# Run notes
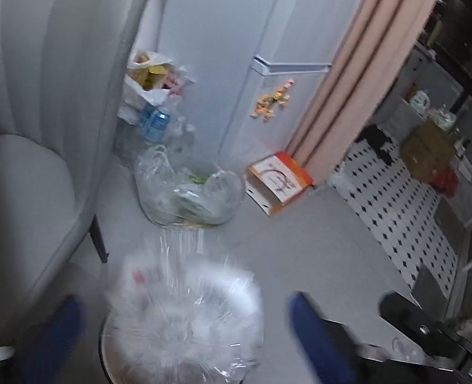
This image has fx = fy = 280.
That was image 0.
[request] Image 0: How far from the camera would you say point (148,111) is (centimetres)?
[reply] 87.7 cm
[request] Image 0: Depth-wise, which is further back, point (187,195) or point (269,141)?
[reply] point (269,141)
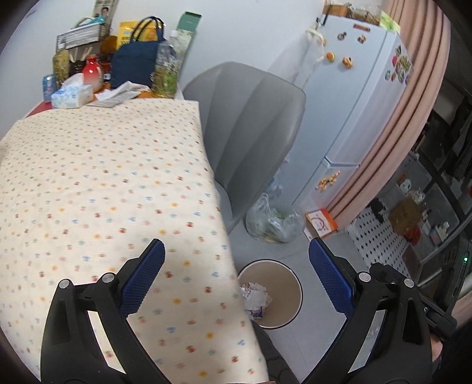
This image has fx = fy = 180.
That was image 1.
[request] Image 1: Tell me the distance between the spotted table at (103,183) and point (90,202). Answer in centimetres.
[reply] 4.0 cm
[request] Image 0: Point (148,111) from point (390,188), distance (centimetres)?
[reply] 165.4 cm
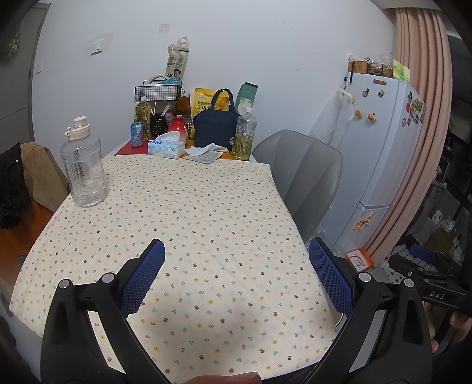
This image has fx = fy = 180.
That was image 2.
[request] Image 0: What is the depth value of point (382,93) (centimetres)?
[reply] 95.3 cm
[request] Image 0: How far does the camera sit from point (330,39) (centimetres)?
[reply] 88.2 cm
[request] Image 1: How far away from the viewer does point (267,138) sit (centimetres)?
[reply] 53.9 cm
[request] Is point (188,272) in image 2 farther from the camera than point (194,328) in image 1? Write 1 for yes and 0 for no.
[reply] 1
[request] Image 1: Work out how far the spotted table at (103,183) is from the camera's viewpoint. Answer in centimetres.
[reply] 22.4 cm
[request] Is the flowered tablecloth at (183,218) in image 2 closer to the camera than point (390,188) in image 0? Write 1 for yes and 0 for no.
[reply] 1
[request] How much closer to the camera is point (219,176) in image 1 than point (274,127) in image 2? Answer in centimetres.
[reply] 43.5 cm
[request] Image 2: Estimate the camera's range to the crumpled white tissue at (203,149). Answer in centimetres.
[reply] 78.6 cm
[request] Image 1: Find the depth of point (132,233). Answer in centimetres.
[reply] 19.4 cm
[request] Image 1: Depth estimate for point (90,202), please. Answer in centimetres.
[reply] 19.5 cm
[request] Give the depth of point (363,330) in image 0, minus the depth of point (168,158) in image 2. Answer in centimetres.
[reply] 33.5 cm
